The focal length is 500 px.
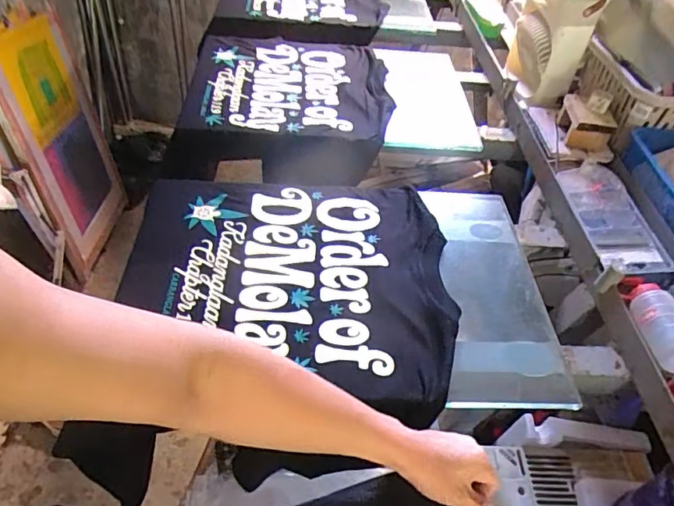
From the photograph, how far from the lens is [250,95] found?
1090mm

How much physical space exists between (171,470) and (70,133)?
1243mm

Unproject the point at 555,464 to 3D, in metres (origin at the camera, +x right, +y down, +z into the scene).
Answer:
(0.453, 0.437, 1.036)

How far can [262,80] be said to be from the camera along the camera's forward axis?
113.2 cm

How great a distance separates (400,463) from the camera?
0.497 metres

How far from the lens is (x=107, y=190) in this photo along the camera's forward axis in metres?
2.014

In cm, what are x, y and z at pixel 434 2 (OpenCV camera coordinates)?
(34.8, -88.8, 177.7)

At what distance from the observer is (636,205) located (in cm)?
87.5

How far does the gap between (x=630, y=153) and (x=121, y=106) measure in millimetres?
2240

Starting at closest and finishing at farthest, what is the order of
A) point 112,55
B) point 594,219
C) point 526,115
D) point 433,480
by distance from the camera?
1. point 433,480
2. point 594,219
3. point 526,115
4. point 112,55

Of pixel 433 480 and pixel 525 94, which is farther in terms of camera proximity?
pixel 525 94

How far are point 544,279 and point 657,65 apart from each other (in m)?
0.539

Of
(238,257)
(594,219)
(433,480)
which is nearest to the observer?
(433,480)

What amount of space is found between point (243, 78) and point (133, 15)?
1.440m

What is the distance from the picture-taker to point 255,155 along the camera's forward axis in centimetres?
106.4

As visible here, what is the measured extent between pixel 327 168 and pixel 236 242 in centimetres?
35.0

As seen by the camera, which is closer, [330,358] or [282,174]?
[330,358]

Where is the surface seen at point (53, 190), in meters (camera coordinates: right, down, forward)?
(-0.907, -0.201, 1.600)

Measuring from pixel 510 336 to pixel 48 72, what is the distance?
179.6 centimetres

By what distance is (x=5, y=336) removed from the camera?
0.268 m

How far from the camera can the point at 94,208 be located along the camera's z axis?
1.928 meters

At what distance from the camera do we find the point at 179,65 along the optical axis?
7.701 ft

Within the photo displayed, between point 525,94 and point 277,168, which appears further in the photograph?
point 525,94
